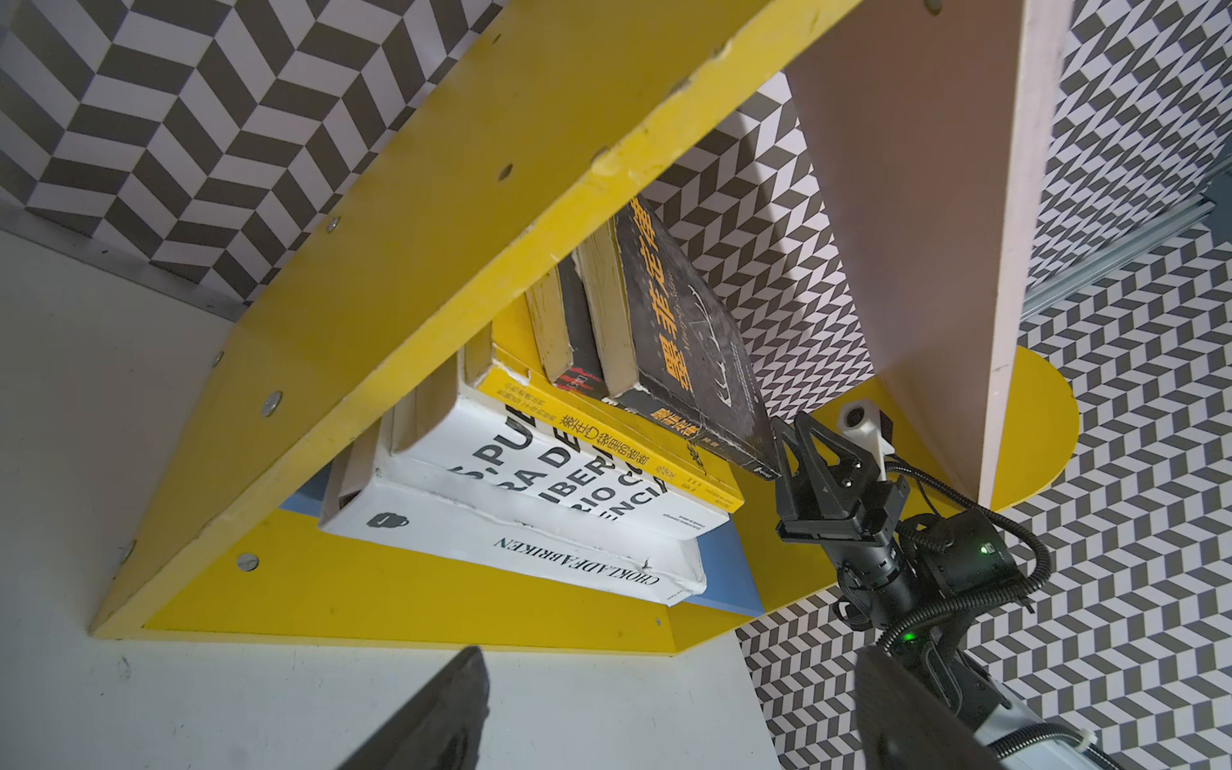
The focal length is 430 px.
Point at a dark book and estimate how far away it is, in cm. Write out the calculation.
Position in the image: (558, 306)
Endpoints: (535, 338), (591, 325)
Span in the image = sqrt((591 - 535)^2 + (338 - 325)^2) = 57 px
Actual span ≈ 2.4 cm
Distance = focal length * actual span / span in the image = 430 * 2.4 / 57 = 18.1 cm
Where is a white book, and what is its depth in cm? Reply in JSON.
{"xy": [459, 431], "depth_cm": 16.3}
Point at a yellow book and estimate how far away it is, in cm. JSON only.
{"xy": [502, 367], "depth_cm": 15.4}
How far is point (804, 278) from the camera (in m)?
0.547
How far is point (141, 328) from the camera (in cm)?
27.4
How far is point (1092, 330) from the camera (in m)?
0.723
